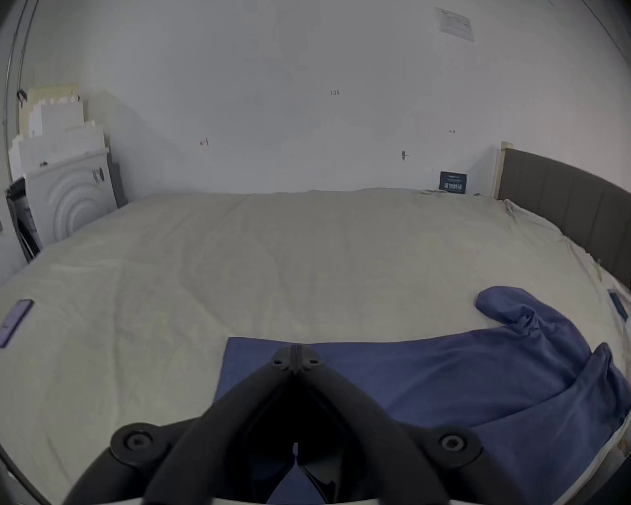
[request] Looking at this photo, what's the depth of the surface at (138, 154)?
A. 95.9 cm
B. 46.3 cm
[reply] A.
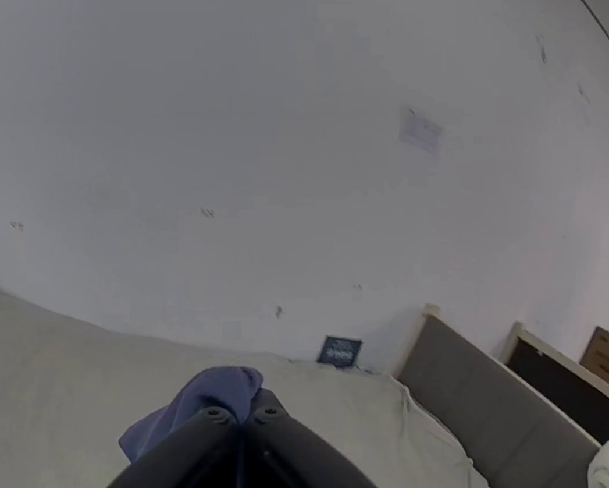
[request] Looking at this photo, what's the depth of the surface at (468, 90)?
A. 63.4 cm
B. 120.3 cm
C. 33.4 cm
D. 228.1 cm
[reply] B.
